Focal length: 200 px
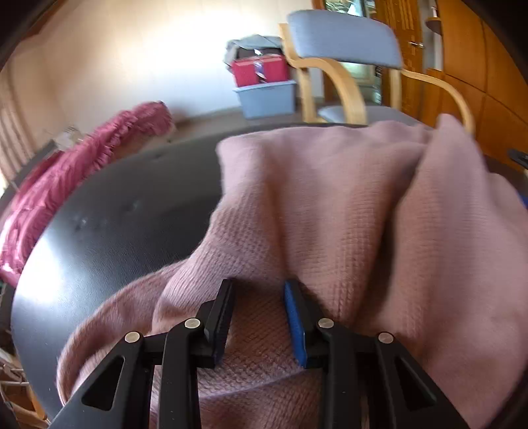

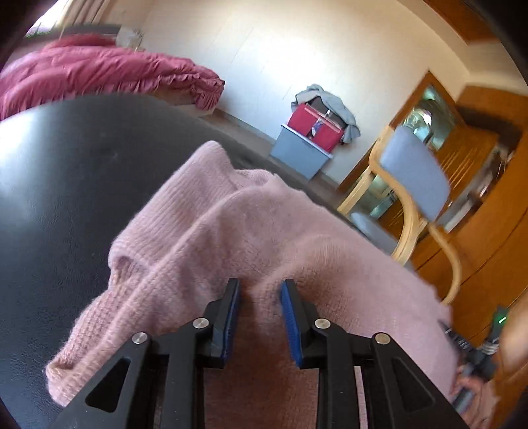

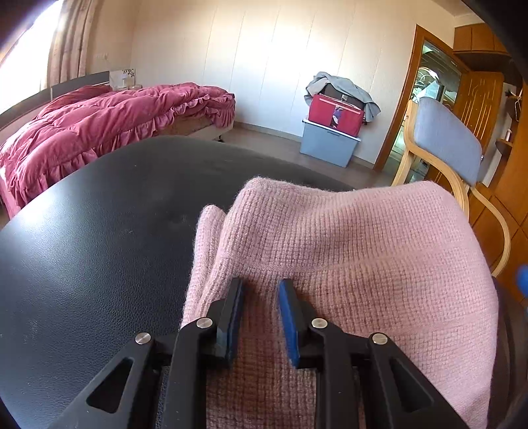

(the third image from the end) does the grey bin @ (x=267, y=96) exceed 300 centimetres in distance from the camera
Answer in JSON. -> {"estimate": false}
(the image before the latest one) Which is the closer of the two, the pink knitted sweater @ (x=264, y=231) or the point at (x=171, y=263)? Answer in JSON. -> {"estimate": "point at (x=171, y=263)"}
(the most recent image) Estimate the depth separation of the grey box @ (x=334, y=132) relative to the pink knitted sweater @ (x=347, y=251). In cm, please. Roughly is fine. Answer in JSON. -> {"estimate_cm": 144}
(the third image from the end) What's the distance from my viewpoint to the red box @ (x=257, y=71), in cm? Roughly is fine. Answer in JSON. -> {"estimate_cm": 138}
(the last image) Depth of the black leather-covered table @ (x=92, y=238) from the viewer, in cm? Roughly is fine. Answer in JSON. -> {"estimate_cm": 15}
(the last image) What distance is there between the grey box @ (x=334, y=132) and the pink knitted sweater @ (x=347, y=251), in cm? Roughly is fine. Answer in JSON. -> {"estimate_cm": 179}
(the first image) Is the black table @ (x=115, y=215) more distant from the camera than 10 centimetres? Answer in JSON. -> {"estimate": true}
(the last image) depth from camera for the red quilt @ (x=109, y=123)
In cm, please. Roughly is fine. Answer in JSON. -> {"estimate_cm": 51}
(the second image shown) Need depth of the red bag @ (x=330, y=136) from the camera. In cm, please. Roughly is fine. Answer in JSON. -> {"estimate_cm": 158}
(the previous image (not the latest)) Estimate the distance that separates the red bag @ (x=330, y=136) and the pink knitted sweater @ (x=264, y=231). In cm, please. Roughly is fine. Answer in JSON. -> {"estimate_cm": 179}
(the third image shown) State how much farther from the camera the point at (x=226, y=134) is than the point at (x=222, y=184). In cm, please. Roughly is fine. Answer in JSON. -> {"estimate_cm": 163}
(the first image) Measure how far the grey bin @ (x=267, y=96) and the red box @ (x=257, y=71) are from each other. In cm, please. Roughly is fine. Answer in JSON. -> {"estimate_cm": 27}
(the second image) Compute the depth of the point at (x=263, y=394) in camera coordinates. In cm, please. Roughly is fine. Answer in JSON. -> {"estimate_cm": 7}
